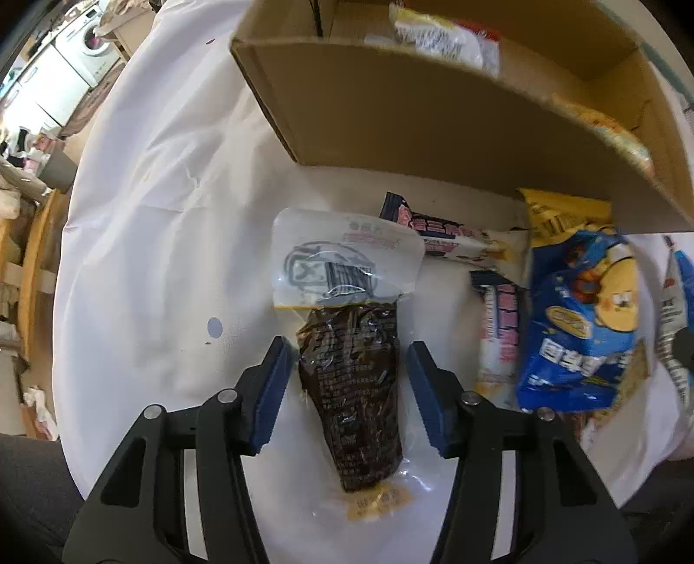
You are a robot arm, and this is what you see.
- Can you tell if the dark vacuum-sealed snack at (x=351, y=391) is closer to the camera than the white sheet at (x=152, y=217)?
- Yes
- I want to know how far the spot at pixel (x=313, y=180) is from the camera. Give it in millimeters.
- Approximately 138 millimeters
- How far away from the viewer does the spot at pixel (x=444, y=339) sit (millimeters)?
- Approximately 122 millimeters
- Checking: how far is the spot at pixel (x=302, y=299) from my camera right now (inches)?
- Approximately 4.1 inches
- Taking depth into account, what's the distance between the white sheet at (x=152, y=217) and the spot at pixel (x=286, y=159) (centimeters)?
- Approximately 9.3 centimeters
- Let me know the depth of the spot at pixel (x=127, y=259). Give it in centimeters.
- Approximately 12.6 centimeters
